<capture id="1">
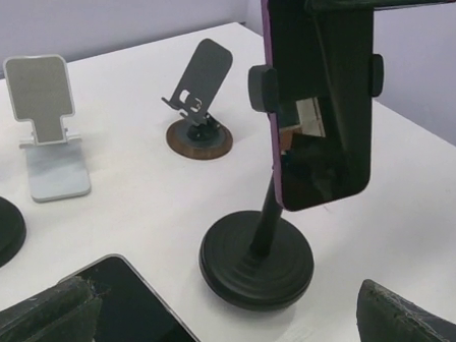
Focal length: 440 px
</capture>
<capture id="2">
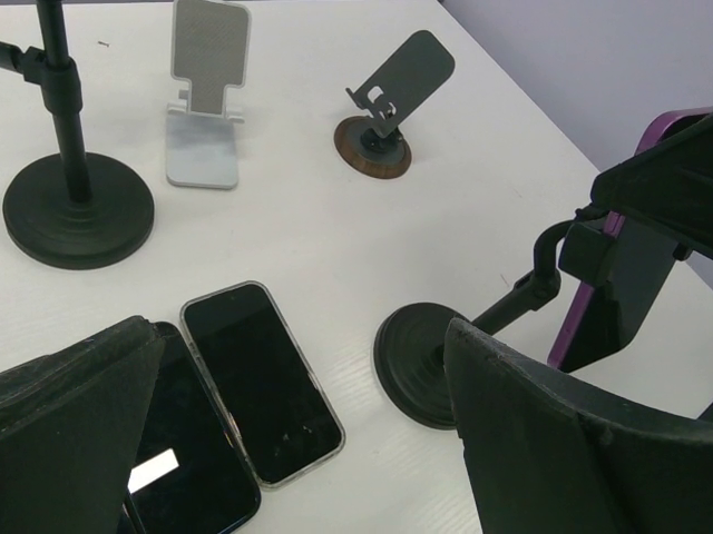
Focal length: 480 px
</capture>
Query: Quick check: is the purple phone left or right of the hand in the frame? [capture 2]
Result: right
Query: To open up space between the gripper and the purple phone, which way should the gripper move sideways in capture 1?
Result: left
